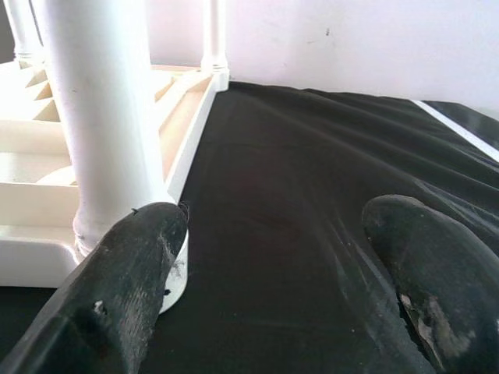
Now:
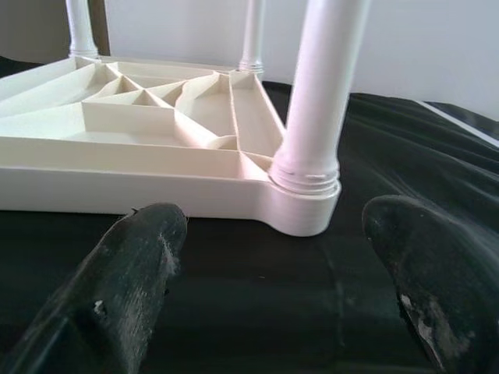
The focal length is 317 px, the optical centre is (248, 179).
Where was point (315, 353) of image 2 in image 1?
out of view
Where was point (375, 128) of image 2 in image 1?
[341, 138]
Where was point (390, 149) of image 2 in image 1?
[344, 167]
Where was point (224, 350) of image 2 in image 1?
out of view
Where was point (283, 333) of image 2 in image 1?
out of view
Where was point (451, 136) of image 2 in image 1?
[438, 147]
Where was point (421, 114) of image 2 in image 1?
[411, 117]
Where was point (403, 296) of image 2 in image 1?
on the gripper
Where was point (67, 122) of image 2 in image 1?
out of view
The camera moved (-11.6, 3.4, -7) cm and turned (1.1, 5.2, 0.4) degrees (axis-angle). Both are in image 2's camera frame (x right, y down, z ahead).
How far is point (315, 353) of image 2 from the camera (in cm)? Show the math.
Same point in image 1: out of view, so can't triangulate
Depth ≈ 15.1 cm
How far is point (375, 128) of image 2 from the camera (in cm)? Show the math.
Same point in image 1: (341, 138)
Lens distortion: small
Without the rotation = (341, 138) rotated by (-1.1, -5.2, -0.4) degrees = (310, 144)
Disparity in x = 310 − 375 = -65 px
Pixels from centre = 310 − 248 = 62 px
Depth = (focal length × move right − pixels from centre × move ahead) / disparity = (317 × (-11.6) − 62 × (-7)) / (-65) = (-3677.2 − (-434)) / (-65) = -3243.2 / (-65) = 49.9 cm
